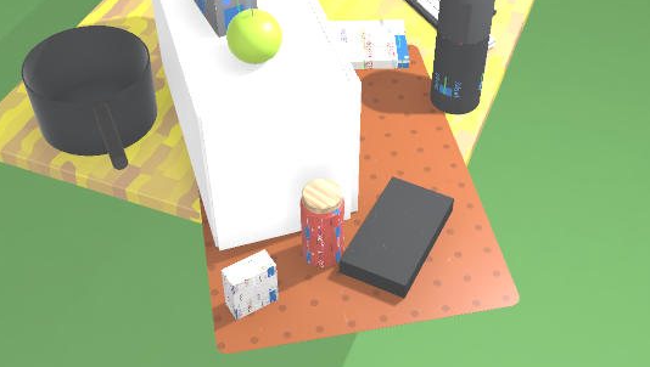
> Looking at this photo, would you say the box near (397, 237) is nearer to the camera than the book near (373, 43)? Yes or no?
Yes.
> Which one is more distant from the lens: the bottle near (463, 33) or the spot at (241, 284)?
The bottle near (463, 33).
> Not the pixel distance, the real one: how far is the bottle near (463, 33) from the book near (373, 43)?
Approx. 0.27 metres.
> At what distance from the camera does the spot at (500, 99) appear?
Approx. 2.79 metres.
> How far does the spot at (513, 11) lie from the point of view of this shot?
Approx. 1.75 metres.
